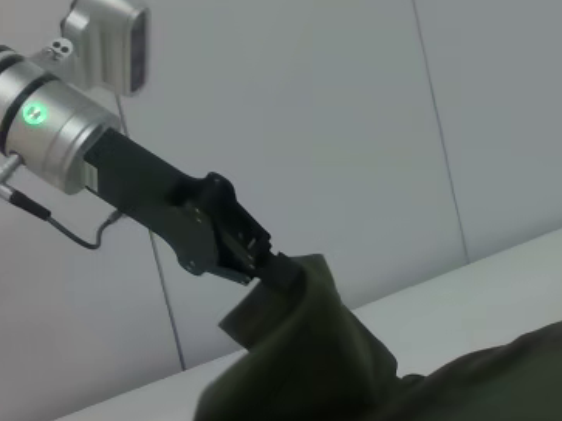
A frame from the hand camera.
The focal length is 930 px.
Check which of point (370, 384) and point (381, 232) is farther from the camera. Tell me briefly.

Farther: point (381, 232)

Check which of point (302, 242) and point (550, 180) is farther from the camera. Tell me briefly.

Farther: point (550, 180)

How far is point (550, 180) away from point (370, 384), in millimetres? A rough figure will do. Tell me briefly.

About 649mm, straight-line.

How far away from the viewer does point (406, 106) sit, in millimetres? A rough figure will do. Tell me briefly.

1090mm or so.

